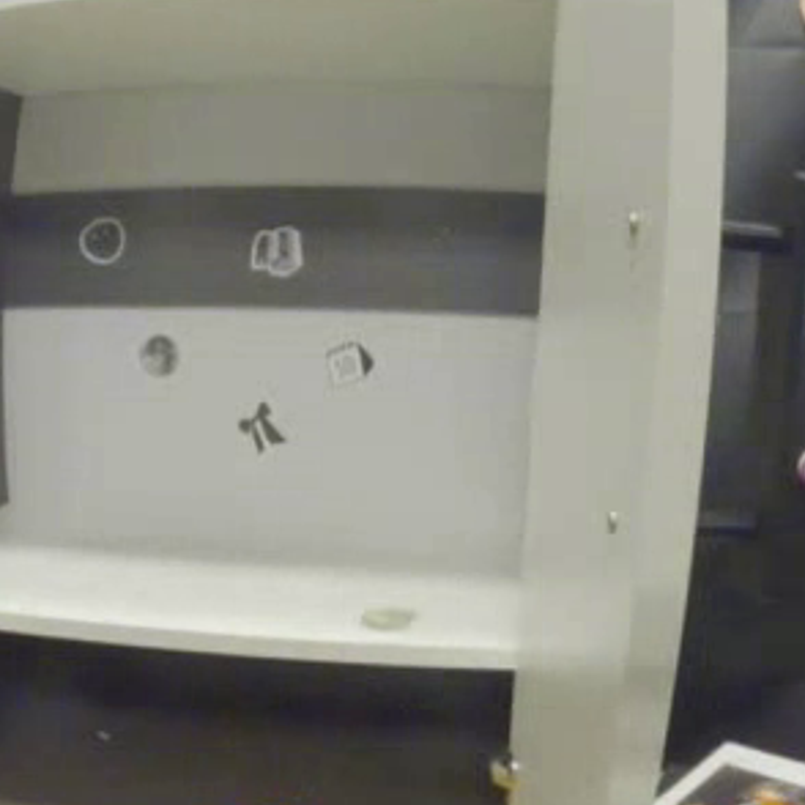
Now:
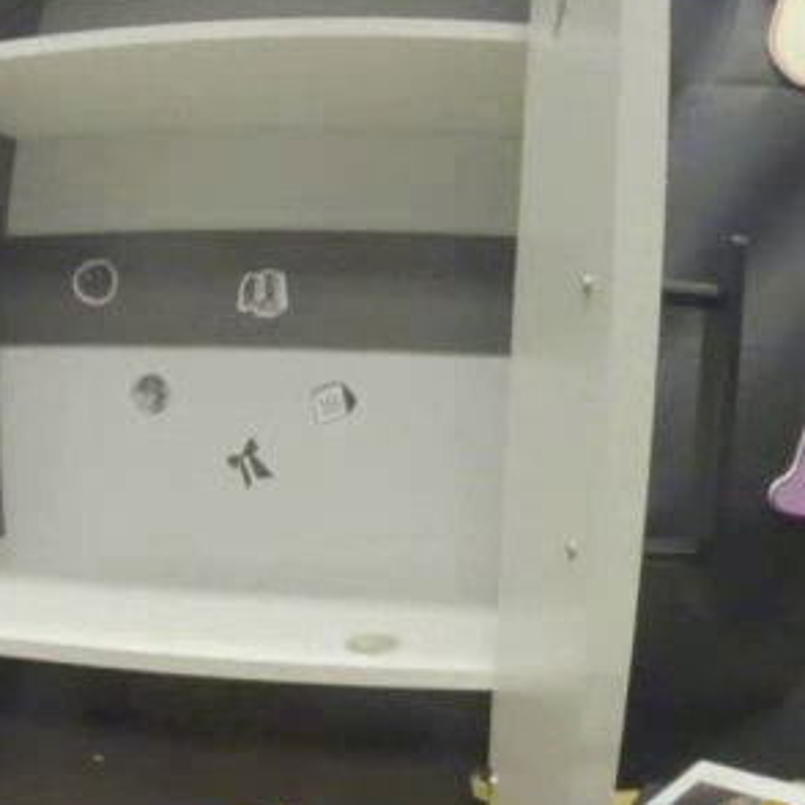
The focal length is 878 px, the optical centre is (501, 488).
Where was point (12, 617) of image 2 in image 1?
[13, 591]
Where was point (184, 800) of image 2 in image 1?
[193, 783]
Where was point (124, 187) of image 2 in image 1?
[133, 144]
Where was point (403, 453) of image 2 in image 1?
[423, 419]
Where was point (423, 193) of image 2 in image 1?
[444, 148]
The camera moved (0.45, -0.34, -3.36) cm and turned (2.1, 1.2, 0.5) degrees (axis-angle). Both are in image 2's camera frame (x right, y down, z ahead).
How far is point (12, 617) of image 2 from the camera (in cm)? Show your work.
In image 1: (13, 591)
Lens distortion: too large to triangulate
Depth by eye ≈ 54.7 cm
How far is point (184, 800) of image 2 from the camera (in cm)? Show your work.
In image 1: (193, 783)
Lens distortion: too large to triangulate
Depth by eye ≈ 68.9 cm
